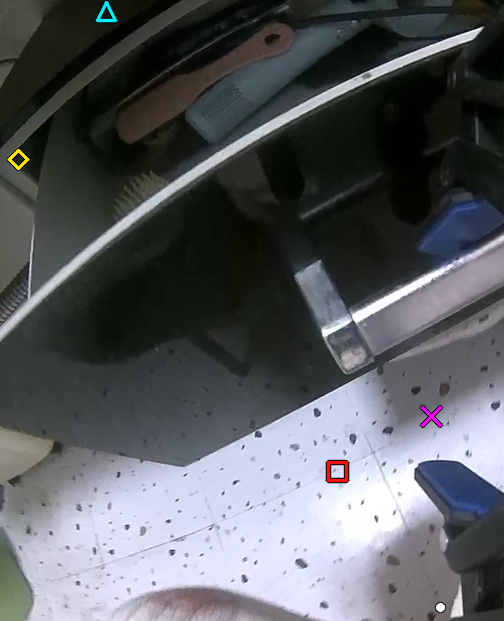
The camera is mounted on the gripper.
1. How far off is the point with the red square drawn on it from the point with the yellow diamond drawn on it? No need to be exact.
59 cm.
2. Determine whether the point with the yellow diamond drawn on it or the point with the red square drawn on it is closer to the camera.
The point with the yellow diamond drawn on it.
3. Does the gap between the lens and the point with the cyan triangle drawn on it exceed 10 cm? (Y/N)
Y.
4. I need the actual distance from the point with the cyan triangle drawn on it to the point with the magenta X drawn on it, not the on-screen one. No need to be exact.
63 cm.
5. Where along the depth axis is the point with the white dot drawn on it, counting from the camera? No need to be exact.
46 cm.
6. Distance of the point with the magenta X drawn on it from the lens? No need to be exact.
59 cm.
